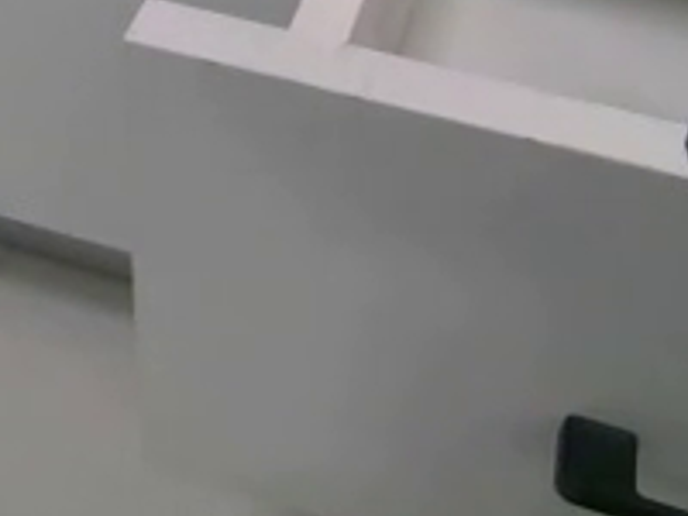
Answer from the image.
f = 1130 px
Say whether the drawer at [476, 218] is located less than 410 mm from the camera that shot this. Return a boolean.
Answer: true
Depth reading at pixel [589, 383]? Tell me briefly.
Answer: 332 mm.
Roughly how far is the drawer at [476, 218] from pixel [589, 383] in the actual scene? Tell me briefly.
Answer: roughly 69 mm
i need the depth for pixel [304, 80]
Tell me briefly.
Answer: 271 mm from the camera.
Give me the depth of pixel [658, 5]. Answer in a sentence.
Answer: I'd say 580 mm.
